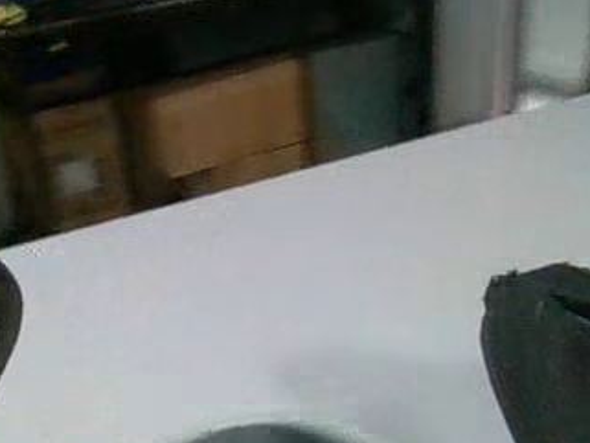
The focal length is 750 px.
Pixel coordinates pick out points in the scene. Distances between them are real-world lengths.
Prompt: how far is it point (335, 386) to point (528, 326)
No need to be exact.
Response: 273 millimetres

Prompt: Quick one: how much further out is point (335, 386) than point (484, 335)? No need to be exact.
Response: 250 millimetres

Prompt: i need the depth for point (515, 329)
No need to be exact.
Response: 97 millimetres

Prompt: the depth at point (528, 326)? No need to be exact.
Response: 93 millimetres

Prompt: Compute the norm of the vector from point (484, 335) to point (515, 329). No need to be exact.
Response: 12 millimetres

